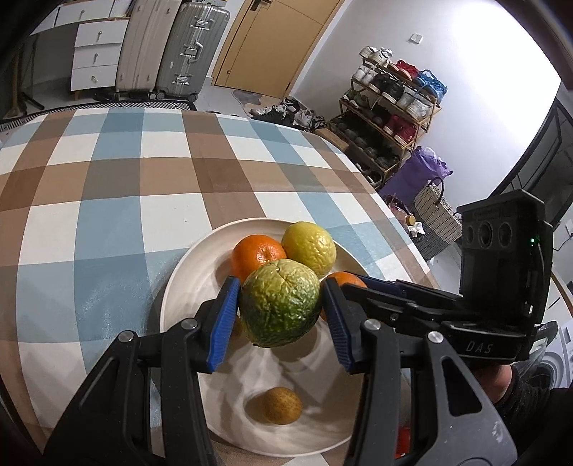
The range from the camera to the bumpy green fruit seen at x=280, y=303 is 4.0 inches.
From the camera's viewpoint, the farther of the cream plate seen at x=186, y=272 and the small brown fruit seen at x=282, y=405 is the cream plate.
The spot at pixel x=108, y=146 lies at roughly 7.8 inches from the camera.
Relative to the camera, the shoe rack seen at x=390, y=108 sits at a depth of 52.1 inches.
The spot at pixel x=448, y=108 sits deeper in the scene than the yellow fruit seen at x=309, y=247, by 36.7 inches.
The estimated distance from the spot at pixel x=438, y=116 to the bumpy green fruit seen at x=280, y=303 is 71.4 inches.
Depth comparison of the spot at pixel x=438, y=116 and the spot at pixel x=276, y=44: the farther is the spot at pixel x=276, y=44.
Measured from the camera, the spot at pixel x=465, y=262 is 5.9 inches away.
